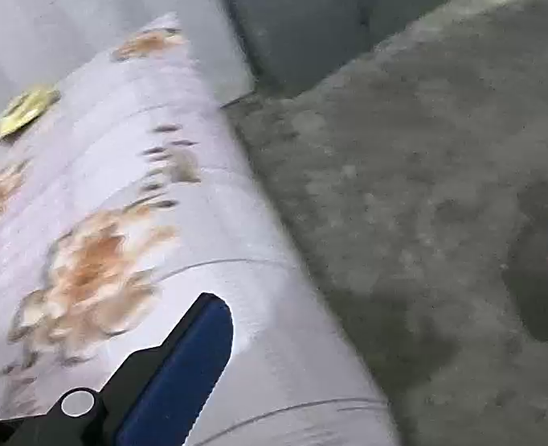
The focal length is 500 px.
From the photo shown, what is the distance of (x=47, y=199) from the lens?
42.1 cm

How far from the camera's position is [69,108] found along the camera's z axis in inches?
21.02

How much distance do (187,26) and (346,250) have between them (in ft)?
2.308

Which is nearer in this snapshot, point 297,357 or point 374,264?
point 297,357

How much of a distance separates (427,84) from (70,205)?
0.889 metres

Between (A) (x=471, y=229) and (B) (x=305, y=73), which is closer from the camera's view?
(A) (x=471, y=229)

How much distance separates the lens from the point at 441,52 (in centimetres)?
110.6

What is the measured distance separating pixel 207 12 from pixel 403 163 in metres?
0.640

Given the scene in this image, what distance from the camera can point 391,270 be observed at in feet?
2.580

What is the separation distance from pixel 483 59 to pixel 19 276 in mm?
1050

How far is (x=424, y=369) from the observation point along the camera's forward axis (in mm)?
659

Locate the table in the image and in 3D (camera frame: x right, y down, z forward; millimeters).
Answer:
[258, 357], at (-10, 62, 226)

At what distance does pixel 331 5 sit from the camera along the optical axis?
111.2 cm

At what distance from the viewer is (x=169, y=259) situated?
0.289 meters

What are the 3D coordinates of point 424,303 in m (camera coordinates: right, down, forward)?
(0.226, 0.125, 0.725)

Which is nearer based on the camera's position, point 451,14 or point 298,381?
point 298,381

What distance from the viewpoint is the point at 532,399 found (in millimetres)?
559

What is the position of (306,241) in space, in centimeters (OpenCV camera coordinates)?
(5.9, 3.4, 90.4)
